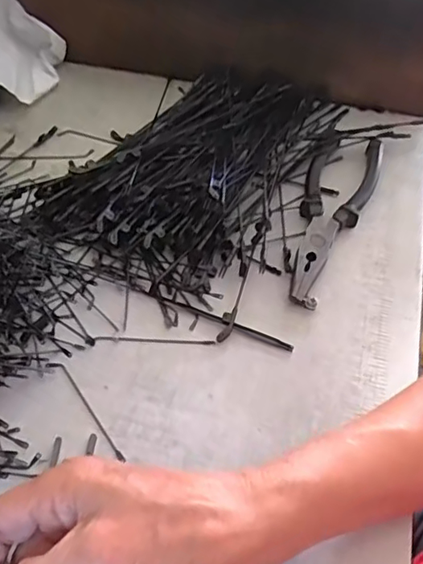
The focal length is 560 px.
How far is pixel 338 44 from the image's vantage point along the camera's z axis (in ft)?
1.674

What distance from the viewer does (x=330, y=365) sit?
1.223 ft

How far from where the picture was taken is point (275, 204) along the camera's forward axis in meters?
0.456

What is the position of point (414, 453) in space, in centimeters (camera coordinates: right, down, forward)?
(9.6, 8.1, 26.3)

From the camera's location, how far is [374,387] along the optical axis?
365mm

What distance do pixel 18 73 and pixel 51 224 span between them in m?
0.183

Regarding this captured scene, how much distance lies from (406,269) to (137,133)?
258mm

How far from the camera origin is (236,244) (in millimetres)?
425

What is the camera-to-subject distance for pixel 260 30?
0.520 meters

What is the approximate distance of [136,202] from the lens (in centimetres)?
42.5

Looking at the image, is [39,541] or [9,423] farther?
[9,423]

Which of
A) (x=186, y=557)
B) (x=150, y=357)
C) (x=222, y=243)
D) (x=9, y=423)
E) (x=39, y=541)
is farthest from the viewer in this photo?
(x=222, y=243)

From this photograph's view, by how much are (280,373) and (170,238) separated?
0.129 m

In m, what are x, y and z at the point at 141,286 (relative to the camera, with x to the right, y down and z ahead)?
(-0.051, 0.003, 0.403)

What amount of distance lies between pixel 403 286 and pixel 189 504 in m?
0.263

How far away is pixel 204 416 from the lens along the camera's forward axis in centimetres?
34.7

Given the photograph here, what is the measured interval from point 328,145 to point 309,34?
107 millimetres

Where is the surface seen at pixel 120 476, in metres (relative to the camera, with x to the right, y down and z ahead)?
(-0.037, 0.080, 0.223)

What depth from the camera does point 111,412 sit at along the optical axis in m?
0.345

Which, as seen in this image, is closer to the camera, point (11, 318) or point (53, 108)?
point (11, 318)

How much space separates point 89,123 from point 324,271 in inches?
10.18

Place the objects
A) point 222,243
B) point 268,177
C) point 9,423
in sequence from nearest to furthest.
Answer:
1. point 9,423
2. point 222,243
3. point 268,177

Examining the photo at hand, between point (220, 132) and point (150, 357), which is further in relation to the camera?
point (220, 132)
